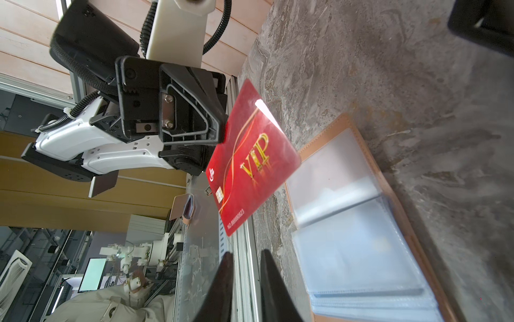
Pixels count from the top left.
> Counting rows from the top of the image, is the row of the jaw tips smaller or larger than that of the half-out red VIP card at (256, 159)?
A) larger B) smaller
A
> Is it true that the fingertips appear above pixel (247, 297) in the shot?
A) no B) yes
B
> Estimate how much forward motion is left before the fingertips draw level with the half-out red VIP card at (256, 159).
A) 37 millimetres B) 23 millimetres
B
